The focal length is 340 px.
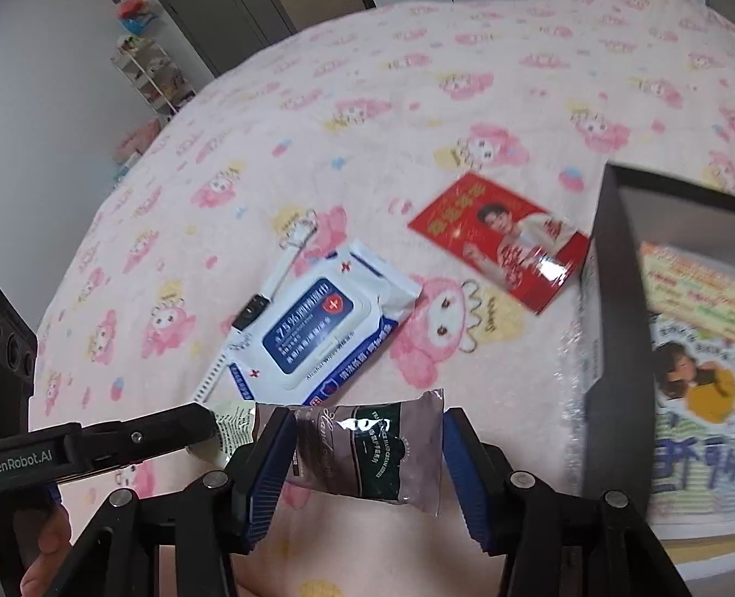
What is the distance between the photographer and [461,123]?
0.34 metres

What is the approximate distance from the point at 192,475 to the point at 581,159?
0.47 meters

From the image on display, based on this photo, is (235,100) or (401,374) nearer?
(401,374)

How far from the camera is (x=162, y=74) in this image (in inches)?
63.83

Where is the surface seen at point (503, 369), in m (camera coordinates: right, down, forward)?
(0.088, 0.045, 0.202)

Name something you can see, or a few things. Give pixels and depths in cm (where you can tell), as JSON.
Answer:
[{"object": "red envelope", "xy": [503, 243], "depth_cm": 24.8}, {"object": "black box", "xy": [613, 336], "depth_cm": 13.9}, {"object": "white-strapped watch", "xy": [252, 311], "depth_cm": 30.7}, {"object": "colourful booklet", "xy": [700, 380]}, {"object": "wipes pack", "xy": [318, 331], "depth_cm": 25.5}, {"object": "shelf", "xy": [153, 79], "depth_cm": 158.5}]

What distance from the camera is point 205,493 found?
64mm

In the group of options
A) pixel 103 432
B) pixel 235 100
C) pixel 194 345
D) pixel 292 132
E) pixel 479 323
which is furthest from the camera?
pixel 235 100

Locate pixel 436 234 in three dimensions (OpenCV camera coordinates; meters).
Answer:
(0.057, -0.054, 0.274)

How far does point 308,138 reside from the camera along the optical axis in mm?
420

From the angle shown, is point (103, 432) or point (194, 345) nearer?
point (103, 432)

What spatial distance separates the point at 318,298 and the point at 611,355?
210 mm

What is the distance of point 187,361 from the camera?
0.981ft

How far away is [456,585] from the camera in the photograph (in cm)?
14.3

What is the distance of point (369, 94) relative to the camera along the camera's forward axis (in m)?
0.44

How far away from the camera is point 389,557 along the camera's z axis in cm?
16.7

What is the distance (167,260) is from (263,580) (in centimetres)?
39.4

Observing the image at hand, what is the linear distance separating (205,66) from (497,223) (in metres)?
2.94
